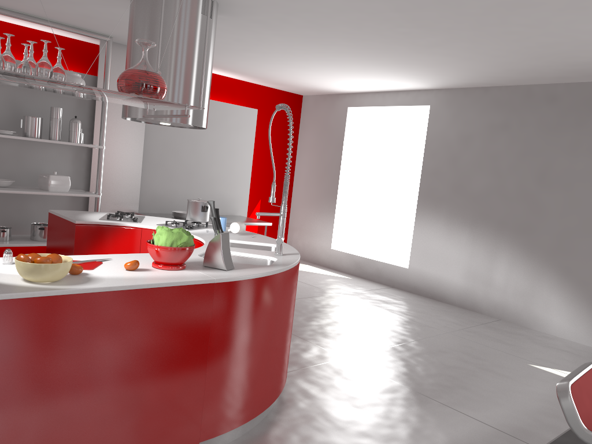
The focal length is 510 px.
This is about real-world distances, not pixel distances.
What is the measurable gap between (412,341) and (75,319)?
11.0ft

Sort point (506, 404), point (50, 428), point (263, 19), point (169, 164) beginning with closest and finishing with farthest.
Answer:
point (50, 428), point (506, 404), point (263, 19), point (169, 164)

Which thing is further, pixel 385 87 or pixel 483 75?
pixel 385 87

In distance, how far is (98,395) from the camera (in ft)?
6.65

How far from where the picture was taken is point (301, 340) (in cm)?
429

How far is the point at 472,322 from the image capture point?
217 inches

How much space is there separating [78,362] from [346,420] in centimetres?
165

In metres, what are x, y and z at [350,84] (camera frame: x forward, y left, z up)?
(6.72, -0.71, 1.81)

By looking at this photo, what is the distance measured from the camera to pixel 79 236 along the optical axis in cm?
366

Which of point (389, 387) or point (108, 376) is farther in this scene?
point (389, 387)

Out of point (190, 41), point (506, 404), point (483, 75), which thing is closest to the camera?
point (506, 404)

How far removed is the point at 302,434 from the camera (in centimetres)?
276

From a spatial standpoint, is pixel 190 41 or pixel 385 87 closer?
pixel 190 41

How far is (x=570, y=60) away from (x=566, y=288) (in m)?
2.26

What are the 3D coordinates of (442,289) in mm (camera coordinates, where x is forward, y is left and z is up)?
(6298, -1800, -827)

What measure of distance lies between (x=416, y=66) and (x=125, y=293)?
4205 mm

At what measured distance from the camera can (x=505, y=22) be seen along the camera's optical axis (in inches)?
143

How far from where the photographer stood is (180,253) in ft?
7.76

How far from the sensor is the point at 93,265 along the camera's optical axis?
2289 mm

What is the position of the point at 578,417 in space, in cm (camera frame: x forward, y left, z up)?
(152, -84, -58)

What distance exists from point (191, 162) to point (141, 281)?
4.73 metres

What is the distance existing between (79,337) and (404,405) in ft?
7.01

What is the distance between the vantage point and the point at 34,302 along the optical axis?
5.96ft
